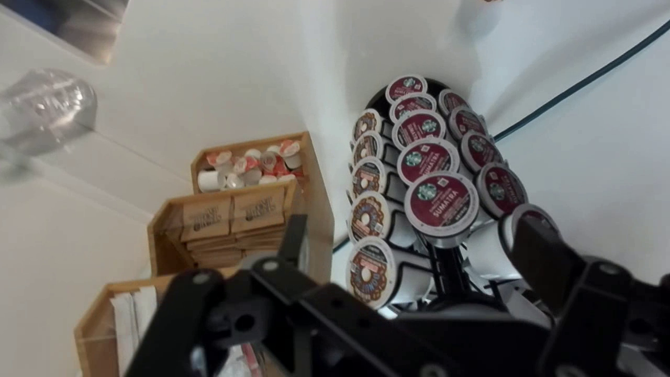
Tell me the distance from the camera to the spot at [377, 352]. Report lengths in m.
0.074 meters
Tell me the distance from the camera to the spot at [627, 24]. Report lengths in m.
0.459 meters
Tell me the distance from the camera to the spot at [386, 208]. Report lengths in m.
0.302 meters
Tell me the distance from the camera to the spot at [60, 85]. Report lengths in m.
0.549 meters
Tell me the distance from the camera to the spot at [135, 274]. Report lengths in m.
0.501 meters
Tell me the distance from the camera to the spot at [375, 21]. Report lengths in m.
0.475 meters
